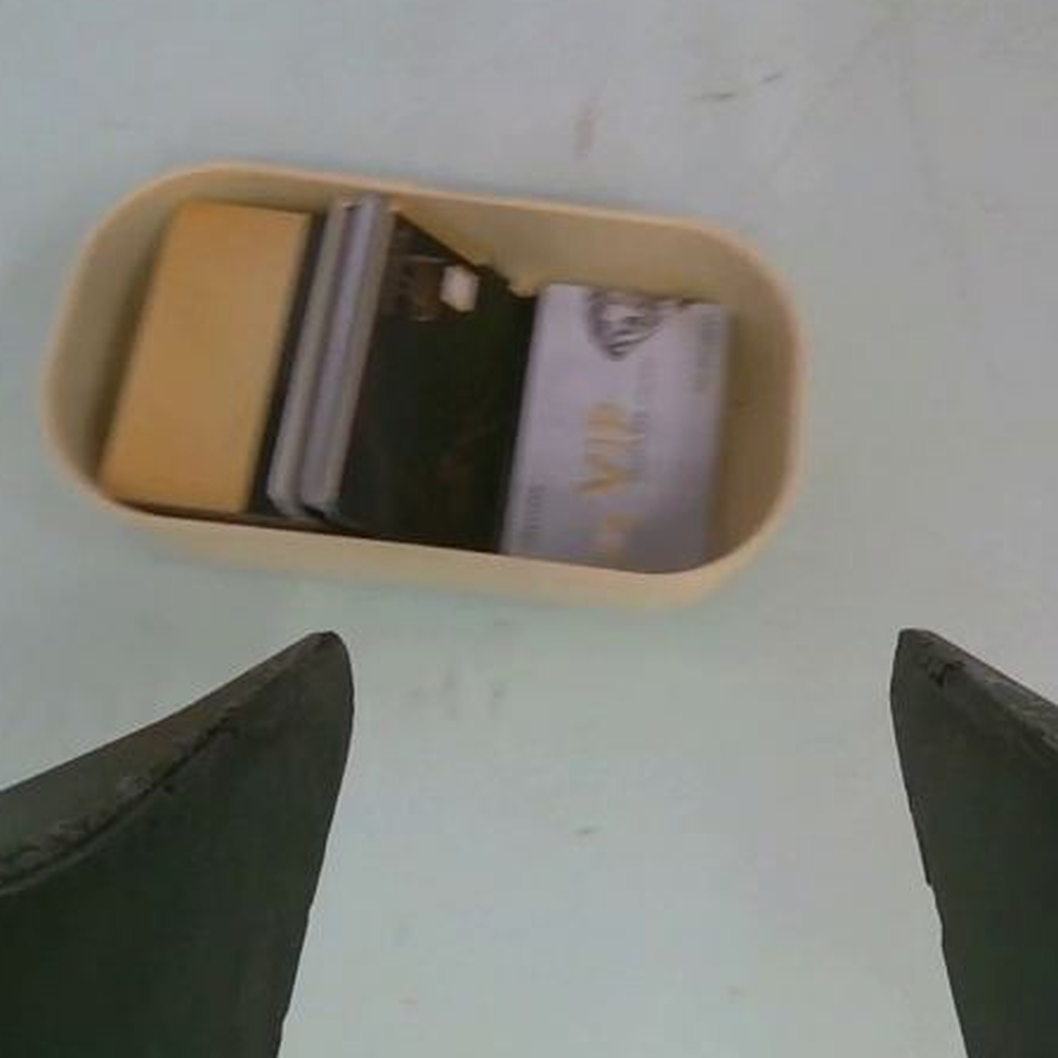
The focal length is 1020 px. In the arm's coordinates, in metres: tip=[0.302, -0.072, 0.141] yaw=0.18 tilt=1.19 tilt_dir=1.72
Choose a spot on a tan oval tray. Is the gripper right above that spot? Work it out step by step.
Tan oval tray: at (553, 242)
Going straight down, the gripper lands at: (587, 751)
Offset right in the picture ≈ -0.013 m
Offset up in the picture ≈ 0.136 m
Picture right, in the arm's axes = (cos(yaw), sin(yaw)) = (cos(0.18), sin(0.18)) = (0.984, 0.179)
Picture up, in the arm's axes = (-sin(yaw), cos(yaw)) = (-0.179, 0.984)
Move = offset right * picture right + offset up * picture up = -0.013 * (0.984, 0.179) + 0.136 * (-0.179, 0.984) = (-0.037, 0.131) m
Goal = tip + move = (0.302, -0.072) + (-0.037, 0.131) = (0.265, 0.059) m
Distance to move = sqrt((-0.037)^2 + 0.131^2) = 0.136 m
Lined up (within 0.02 m)? 0.136 >= 0.02, so no
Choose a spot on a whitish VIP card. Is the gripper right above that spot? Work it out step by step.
Whitish VIP card: at (629, 353)
Going straight down, the gripper lands at: (587, 751)
Offset right in the picture ≈ 0.010 m
Offset up in the picture ≈ 0.111 m
Picture right, in the arm's axes = (cos(yaw), sin(yaw)) = (cos(0.18), sin(0.18)) = (0.984, 0.179)
Picture up, in the arm's axes = (-sin(yaw), cos(yaw)) = (-0.179, 0.984)
Move = offset right * picture right + offset up * picture up = 0.010 * (0.984, 0.179) + 0.111 * (-0.179, 0.984) = (-0.010, 0.111) m
Goal = tip + move = (0.302, -0.072) + (-0.010, 0.111) = (0.292, 0.039) m
Distance to move = sqrt((-0.010)^2 + 0.111^2) = 0.111 m
Lined up (within 0.02 m)? 0.111 >= 0.02, so no
